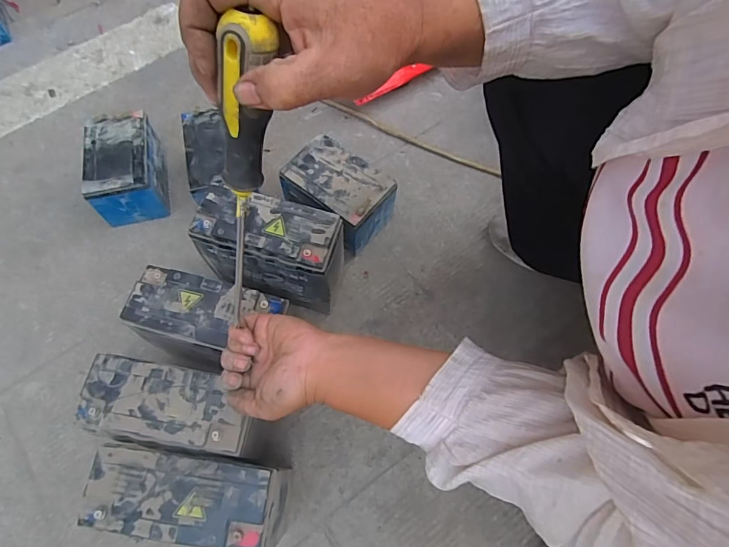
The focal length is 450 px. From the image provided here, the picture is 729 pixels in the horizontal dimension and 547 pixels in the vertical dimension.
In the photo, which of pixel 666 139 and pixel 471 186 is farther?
pixel 471 186

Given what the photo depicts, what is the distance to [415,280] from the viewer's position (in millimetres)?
699

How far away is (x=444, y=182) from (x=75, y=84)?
77.8cm

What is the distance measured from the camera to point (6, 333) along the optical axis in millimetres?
657

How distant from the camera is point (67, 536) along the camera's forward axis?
21.59 inches

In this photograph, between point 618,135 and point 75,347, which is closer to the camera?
point 618,135

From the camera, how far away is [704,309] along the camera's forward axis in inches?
8.42

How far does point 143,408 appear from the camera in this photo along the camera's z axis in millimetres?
448

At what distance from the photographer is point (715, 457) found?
155mm

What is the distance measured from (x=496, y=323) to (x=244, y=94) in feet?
1.787

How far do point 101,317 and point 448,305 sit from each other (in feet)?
1.758

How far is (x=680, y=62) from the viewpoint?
0.235 m

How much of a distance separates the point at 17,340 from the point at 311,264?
0.503m

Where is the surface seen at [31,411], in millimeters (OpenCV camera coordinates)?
(-479, 198, 608)

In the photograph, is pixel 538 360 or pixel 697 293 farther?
pixel 538 360

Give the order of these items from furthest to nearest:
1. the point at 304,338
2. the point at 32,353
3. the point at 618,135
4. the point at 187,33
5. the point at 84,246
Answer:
the point at 84,246
the point at 32,353
the point at 304,338
the point at 618,135
the point at 187,33

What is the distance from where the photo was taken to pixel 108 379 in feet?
1.504

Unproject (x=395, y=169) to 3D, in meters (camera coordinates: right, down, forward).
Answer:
(0.052, -0.183, 0.784)

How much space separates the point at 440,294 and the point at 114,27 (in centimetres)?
93.4

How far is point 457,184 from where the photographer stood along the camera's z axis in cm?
77.7

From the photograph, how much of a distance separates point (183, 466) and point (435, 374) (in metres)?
0.274

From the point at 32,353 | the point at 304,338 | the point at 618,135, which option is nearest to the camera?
the point at 618,135

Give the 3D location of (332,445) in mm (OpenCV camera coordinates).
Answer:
(-44, 231, 599)
